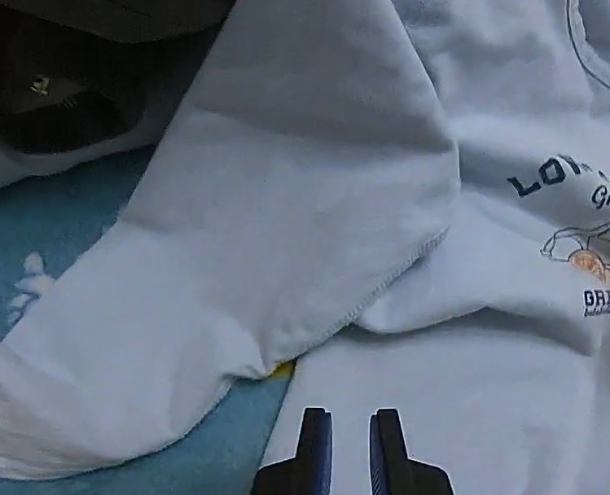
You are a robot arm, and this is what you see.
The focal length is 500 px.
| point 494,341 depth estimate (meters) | 0.206 |
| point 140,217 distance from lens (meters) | 0.223 |
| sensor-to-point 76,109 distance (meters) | 0.196 |
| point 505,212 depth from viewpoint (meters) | 0.225 |
